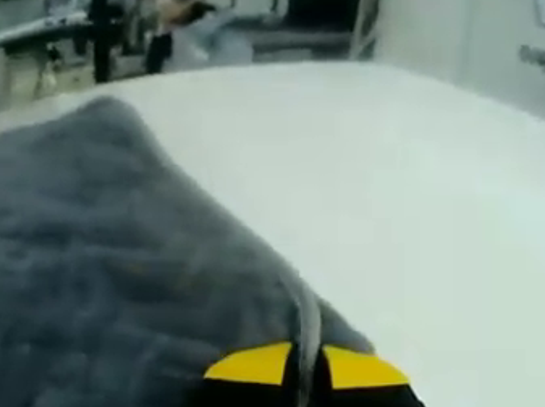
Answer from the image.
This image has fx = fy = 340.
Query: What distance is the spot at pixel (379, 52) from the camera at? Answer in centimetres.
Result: Depth: 239.0 centimetres.
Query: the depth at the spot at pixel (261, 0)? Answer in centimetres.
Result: I'd say 380.7 centimetres.
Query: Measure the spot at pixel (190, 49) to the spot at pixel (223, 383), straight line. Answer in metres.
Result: They're about 2.551 metres apart.
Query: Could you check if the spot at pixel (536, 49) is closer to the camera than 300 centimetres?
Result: yes
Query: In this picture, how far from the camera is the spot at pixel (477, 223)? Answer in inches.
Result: The spot at pixel (477, 223) sits about 8.7 inches away.
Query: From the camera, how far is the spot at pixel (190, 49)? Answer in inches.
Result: Somewhere near 89.5 inches.
